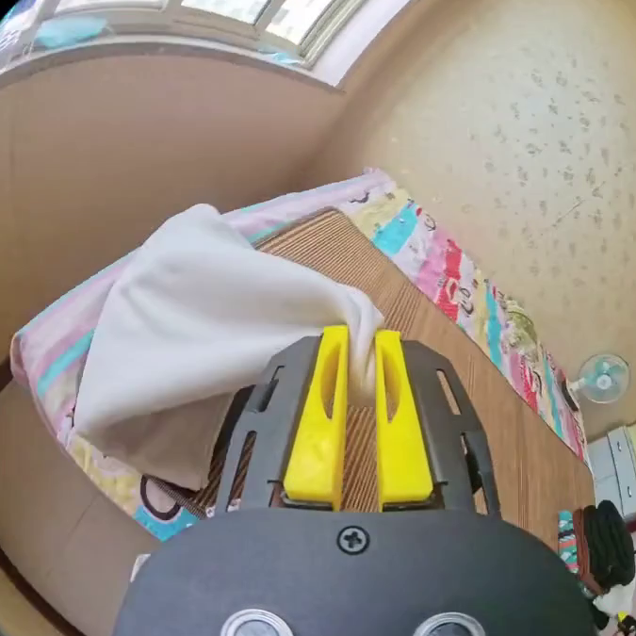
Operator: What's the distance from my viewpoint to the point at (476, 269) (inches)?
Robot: 59.4 in.
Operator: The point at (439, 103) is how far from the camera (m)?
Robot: 1.177 m.
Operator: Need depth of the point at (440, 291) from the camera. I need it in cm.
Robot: 103.1 cm.
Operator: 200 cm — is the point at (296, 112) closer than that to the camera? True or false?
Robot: True.
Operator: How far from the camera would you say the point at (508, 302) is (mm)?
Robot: 1450 mm.
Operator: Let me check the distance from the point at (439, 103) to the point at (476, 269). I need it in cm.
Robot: 109.2 cm.
